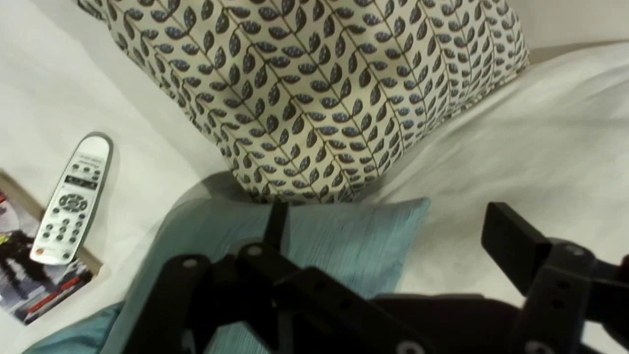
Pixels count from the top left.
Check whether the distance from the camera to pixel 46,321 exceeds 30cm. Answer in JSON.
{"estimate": true}

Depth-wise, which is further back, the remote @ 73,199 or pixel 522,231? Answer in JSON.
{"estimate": "remote @ 73,199"}

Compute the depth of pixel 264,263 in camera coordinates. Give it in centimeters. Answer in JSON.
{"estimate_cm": 10.9}

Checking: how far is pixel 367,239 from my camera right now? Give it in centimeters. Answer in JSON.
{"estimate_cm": 36.9}

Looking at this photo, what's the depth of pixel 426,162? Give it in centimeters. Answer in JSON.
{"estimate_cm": 49.2}

